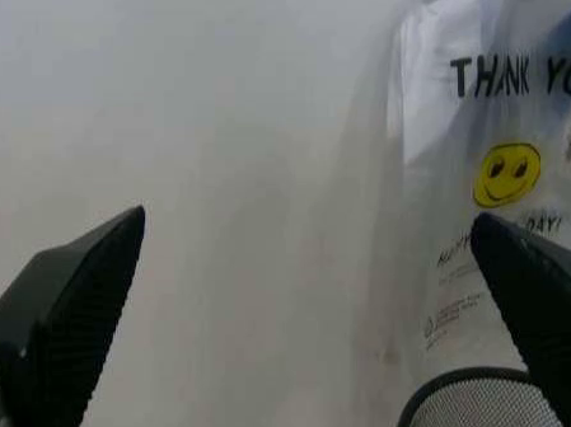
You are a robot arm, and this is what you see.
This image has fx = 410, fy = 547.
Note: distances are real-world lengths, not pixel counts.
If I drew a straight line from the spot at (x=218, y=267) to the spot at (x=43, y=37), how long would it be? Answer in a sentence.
The distance from the spot at (x=218, y=267) to the spot at (x=43, y=37) is 27.5 cm.
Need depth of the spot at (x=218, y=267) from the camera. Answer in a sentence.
Looking through the camera, the spot at (x=218, y=267) is about 51.4 cm away.
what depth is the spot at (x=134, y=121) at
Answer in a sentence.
The camera sees the spot at (x=134, y=121) at a depth of 47.2 cm.
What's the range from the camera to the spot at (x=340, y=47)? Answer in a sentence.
The spot at (x=340, y=47) sits 46.7 cm from the camera.
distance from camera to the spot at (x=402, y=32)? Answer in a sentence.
Looking through the camera, the spot at (x=402, y=32) is about 44.5 cm away.
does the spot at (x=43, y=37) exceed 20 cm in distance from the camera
Yep.
